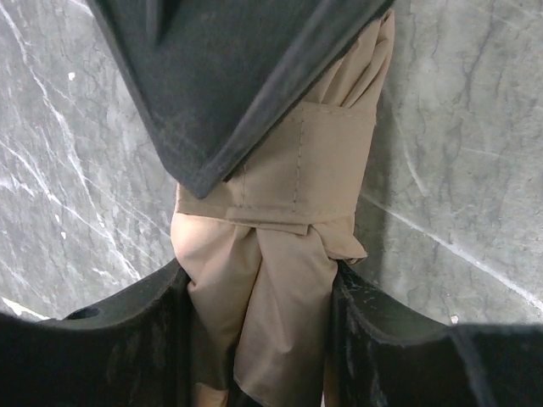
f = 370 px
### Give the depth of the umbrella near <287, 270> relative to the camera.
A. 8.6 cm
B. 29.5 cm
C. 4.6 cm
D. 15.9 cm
A

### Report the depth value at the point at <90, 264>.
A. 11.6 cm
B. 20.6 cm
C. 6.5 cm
B

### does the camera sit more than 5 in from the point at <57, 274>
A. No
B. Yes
B

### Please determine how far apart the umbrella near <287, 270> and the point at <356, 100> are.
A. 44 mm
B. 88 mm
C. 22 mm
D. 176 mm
A

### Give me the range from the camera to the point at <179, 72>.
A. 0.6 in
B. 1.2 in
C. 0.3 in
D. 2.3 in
D

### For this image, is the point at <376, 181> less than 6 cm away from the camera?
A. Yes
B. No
B

